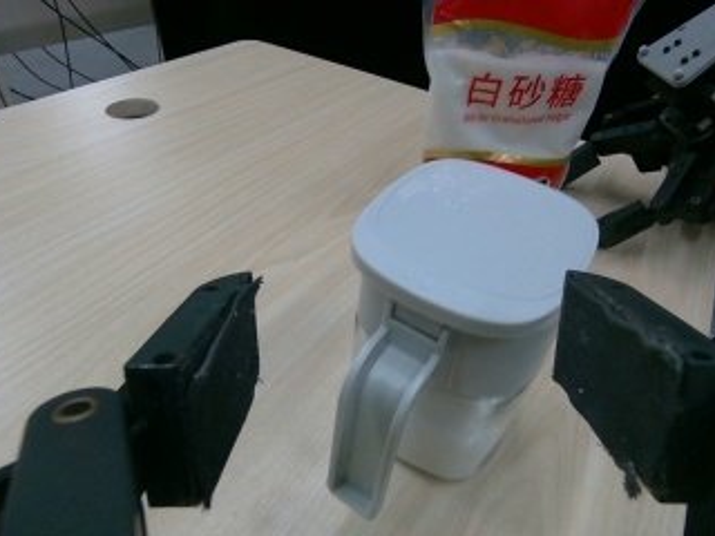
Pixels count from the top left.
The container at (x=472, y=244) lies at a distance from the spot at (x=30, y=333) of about 24.0 centimetres.
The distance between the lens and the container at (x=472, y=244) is 16.0 centimetres.
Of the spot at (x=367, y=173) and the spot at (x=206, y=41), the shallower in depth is the spot at (x=367, y=173).
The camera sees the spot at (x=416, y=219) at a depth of 16.7 centimetres.
